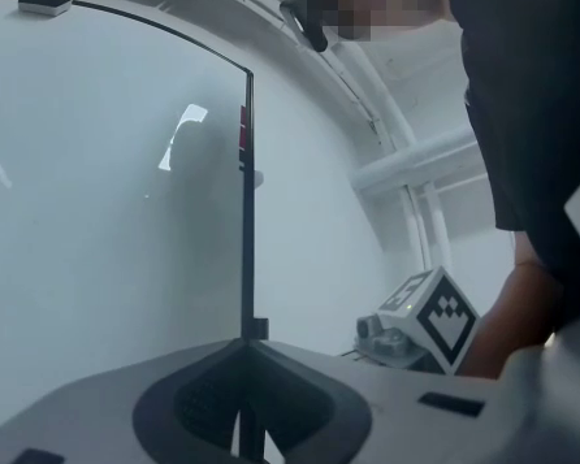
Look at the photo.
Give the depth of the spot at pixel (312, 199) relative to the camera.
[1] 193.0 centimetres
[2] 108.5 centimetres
[2] 108.5 centimetres
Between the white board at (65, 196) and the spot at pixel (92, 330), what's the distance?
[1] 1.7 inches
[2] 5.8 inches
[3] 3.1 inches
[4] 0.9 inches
[2] 5.8 inches
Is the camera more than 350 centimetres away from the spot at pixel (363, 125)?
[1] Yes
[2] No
[2] No
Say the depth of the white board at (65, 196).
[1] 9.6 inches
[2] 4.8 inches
[2] 4.8 inches
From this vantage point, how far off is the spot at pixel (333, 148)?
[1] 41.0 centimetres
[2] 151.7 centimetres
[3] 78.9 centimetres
[2] 151.7 centimetres
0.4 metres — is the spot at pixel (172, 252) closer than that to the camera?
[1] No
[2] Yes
[2] Yes
